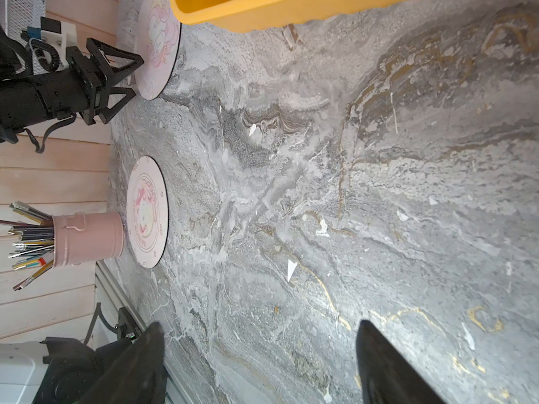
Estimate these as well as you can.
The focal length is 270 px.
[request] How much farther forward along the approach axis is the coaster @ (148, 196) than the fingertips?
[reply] Looks like 34.5 centimeters.
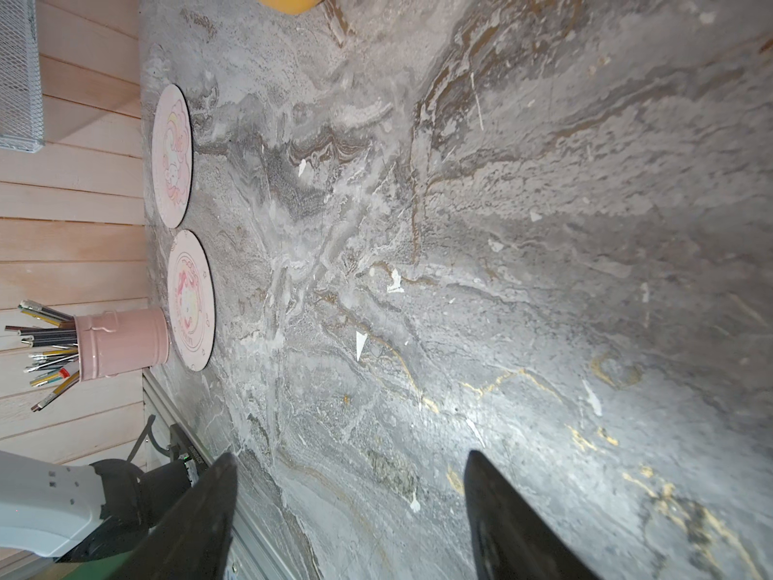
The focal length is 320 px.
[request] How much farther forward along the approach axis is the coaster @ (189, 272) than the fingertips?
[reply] Looks like 34.3 centimeters.
